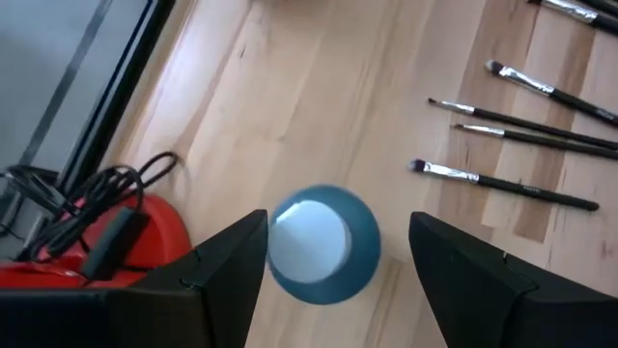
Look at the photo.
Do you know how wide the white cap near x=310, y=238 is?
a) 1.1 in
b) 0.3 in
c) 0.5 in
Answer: a) 1.1 in
